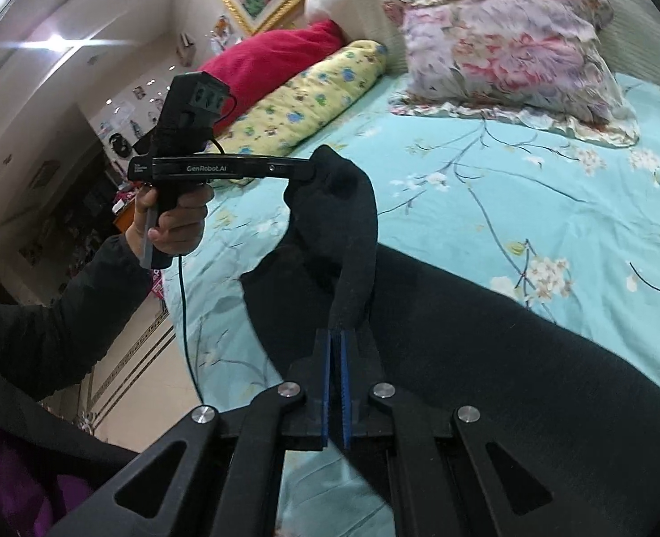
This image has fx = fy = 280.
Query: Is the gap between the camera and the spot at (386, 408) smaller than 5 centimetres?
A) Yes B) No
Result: B) No
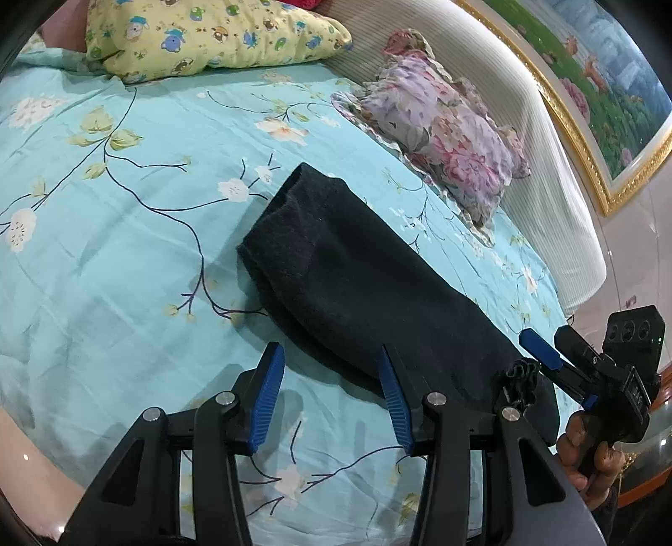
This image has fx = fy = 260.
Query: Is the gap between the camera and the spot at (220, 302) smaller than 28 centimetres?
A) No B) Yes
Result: B) Yes
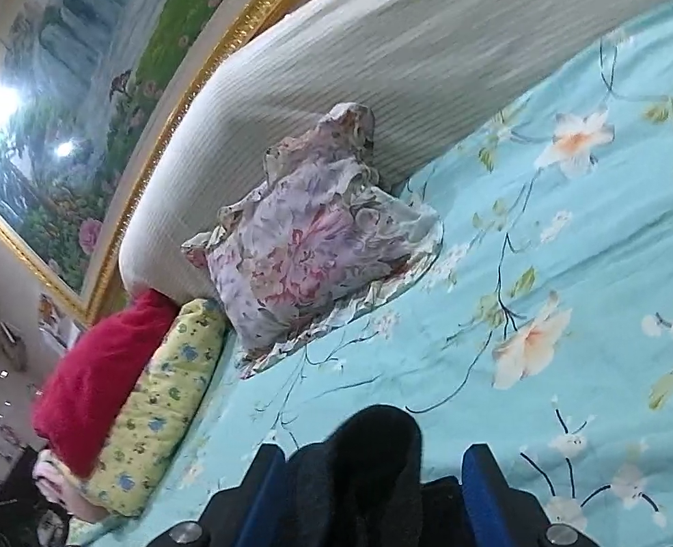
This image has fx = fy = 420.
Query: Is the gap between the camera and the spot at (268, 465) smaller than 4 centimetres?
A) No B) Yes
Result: A) No
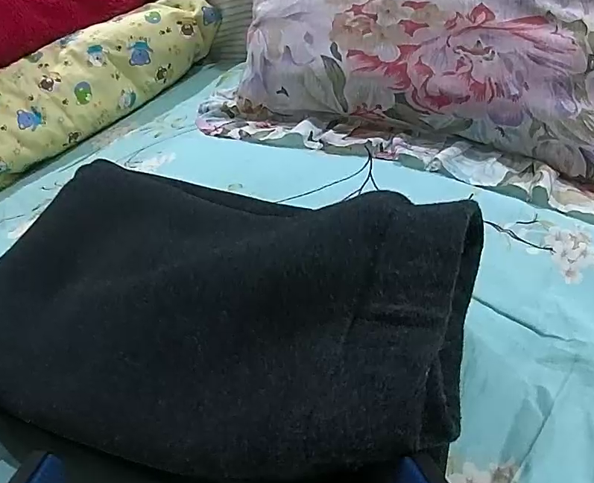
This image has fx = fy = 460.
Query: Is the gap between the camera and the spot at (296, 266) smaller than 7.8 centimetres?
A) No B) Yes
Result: A) No
